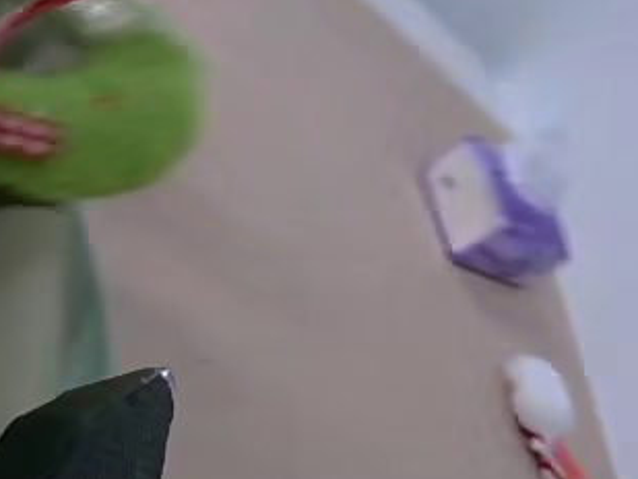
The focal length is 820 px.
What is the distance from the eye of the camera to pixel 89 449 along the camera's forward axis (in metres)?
0.076

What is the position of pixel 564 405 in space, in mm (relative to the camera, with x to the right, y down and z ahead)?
(179, 120, 572)

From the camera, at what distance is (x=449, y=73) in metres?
0.850

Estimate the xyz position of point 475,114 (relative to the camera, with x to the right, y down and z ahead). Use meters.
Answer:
(0.164, -0.129, 0.848)

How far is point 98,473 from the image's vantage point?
0.077 m

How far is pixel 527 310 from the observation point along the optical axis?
68.3cm

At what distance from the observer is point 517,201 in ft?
2.059

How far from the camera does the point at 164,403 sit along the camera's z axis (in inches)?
3.97

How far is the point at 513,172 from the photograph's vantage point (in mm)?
636

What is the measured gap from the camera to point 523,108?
895 millimetres

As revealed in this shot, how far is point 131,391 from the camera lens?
8.9cm
